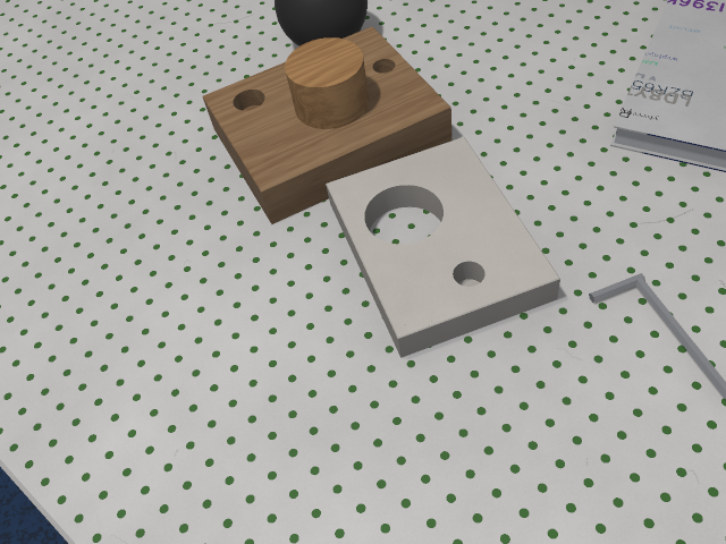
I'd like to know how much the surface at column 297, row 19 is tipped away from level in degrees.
about 77 deg
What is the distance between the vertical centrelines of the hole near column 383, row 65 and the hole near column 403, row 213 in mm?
about 104 mm
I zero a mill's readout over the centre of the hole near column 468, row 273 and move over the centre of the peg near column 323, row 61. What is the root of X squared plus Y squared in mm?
about 131 mm
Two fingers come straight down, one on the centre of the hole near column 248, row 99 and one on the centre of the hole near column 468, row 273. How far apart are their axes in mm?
about 166 mm
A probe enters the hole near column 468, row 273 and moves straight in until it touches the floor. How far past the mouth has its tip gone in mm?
about 14 mm
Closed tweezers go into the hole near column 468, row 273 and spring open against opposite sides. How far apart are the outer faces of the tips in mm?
about 14 mm
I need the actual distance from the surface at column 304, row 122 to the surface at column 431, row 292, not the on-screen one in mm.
about 125 mm
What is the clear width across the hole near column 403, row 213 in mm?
about 38 mm
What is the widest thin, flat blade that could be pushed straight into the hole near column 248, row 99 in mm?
about 18 mm
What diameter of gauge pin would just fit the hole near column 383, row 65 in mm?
about 13 mm
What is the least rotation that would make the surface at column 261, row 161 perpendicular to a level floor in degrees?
about 90 deg
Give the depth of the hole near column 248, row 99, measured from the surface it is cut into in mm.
about 12 mm
